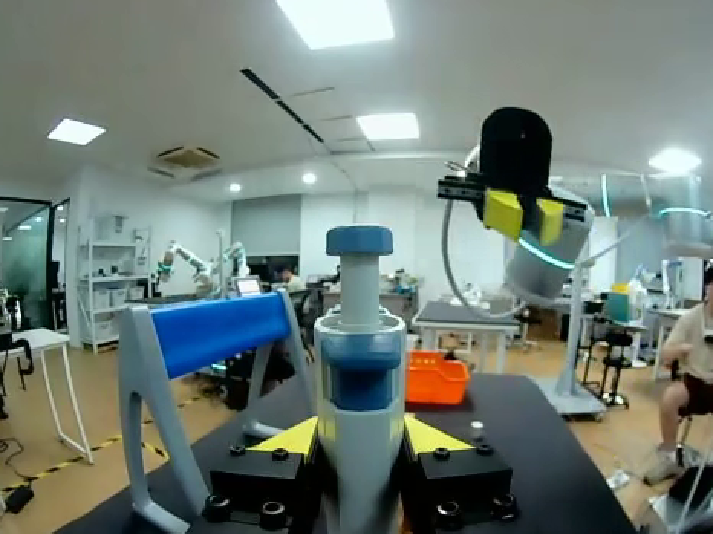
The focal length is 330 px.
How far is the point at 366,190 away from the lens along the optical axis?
5825 millimetres

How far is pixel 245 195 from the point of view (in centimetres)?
600.6

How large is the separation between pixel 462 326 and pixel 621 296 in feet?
5.070

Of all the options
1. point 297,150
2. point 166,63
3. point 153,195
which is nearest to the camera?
point 166,63

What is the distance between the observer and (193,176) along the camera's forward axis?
4.498 m

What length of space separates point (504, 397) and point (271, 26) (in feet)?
7.529

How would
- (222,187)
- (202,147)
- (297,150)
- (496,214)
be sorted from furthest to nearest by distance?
(222,187), (297,150), (202,147), (496,214)

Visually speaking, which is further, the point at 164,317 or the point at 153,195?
the point at 153,195

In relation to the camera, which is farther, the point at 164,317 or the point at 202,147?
the point at 202,147

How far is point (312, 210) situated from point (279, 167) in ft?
5.507

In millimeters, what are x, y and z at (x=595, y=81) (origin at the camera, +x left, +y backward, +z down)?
(-1898, -1765, -1565)

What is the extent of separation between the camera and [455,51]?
6.196ft

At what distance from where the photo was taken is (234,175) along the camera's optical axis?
4589 millimetres

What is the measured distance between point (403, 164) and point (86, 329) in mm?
4985

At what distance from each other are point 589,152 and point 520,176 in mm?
4245

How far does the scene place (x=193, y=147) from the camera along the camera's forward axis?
352.5cm

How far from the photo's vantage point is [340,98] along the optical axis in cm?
273.8

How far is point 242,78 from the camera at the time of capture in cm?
222.1

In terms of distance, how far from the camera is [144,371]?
22.5 centimetres

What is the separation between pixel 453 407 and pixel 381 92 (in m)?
2.705

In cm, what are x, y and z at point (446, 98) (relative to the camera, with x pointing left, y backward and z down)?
(-80.9, -263.5, -156.9)

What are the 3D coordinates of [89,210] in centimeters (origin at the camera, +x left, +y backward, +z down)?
(367.7, -333.0, -89.9)

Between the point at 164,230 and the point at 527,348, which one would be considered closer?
the point at 527,348
